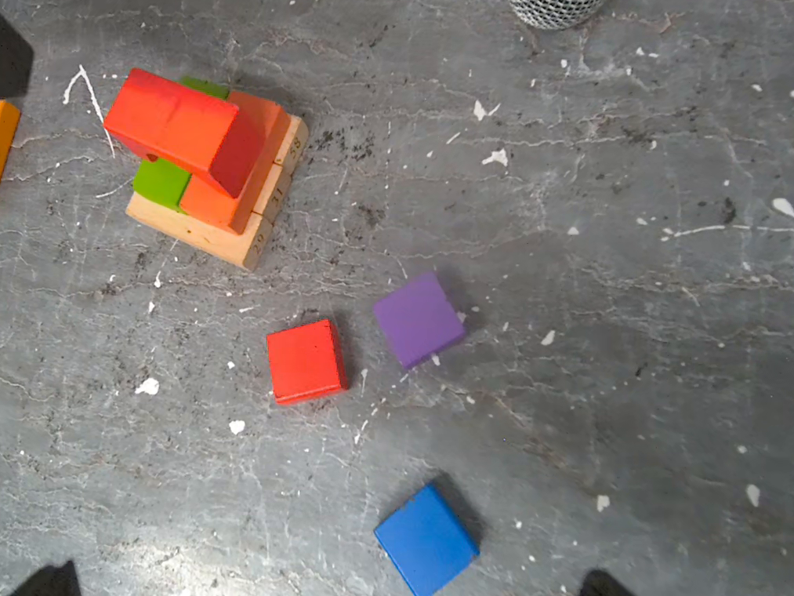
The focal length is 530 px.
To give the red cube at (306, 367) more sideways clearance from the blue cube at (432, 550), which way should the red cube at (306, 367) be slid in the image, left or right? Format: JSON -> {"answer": "left"}
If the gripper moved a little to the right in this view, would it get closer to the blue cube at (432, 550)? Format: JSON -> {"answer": "yes"}
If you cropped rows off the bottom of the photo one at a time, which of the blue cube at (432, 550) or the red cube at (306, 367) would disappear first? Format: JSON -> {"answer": "the blue cube"}
